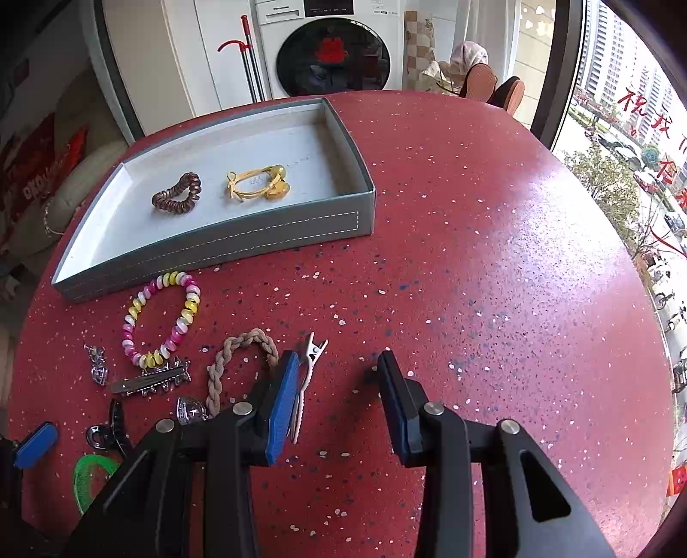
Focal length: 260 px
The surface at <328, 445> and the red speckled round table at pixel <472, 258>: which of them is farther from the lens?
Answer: the red speckled round table at pixel <472, 258>
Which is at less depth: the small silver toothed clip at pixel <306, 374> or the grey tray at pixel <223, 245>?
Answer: the small silver toothed clip
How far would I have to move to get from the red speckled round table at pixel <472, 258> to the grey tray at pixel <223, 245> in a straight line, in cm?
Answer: 16.4cm
